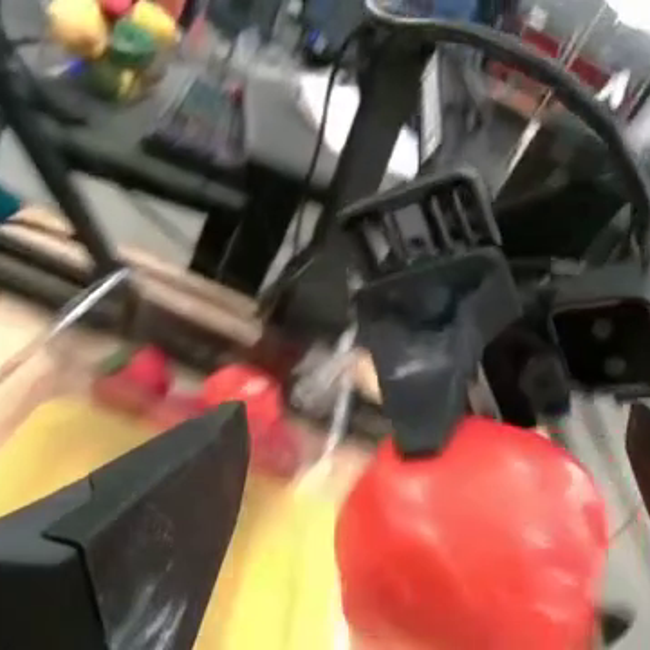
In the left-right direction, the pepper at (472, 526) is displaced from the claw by 1.1 centimeters right.
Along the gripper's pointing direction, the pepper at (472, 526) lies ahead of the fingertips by 2.0 centimeters.
